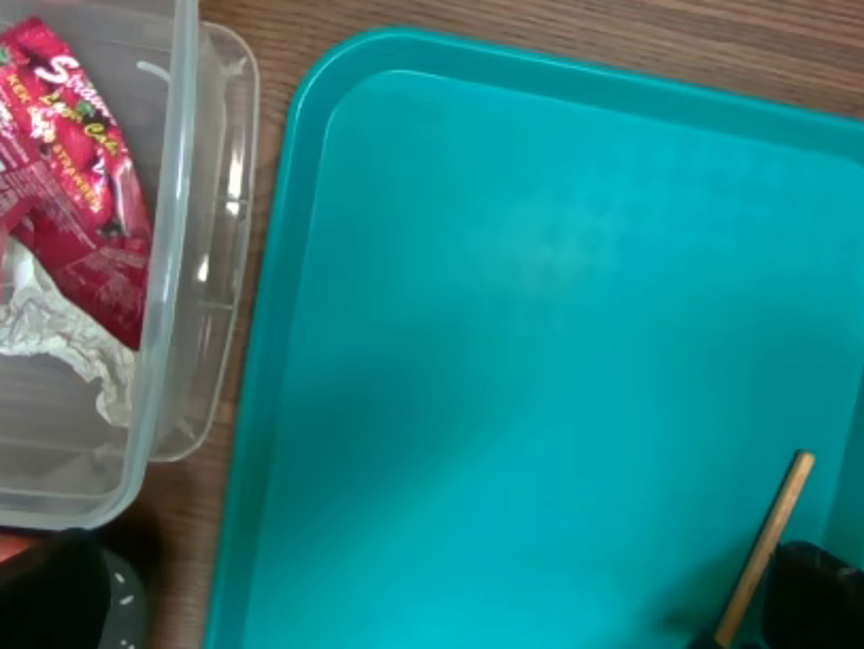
Report the horizontal and vertical correction that brings the gripper in line with the red wrapper. Give it in centimeters.
Answer: Left: 16.7 cm, up: 3.0 cm.
How far forward must the end effector still travel before its fingertips draw level with the red wrapper, in centimeters?
Answer: ~20.9 cm.
